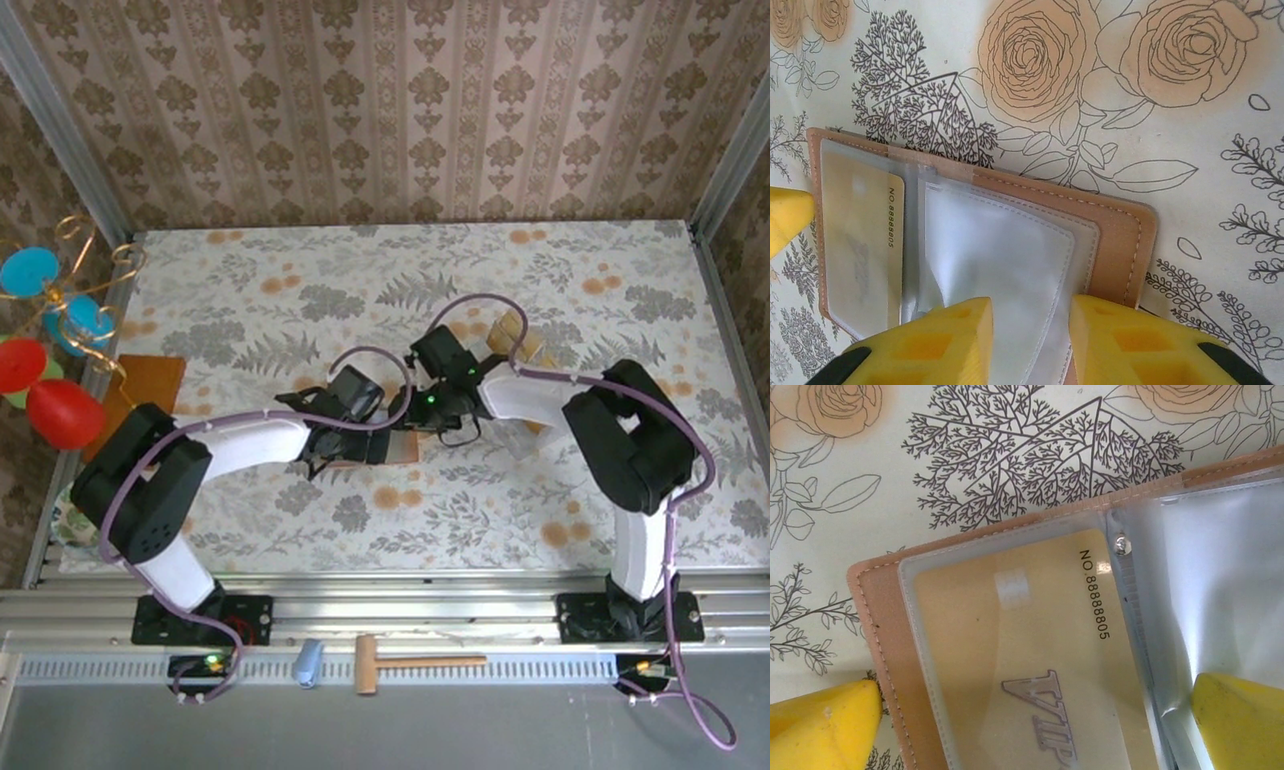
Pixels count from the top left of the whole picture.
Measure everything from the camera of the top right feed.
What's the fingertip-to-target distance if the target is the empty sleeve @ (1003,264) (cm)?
About 1.9 cm from the empty sleeve @ (1003,264).

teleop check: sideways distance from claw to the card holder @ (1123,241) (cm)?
Should be 2.5 cm to the right.

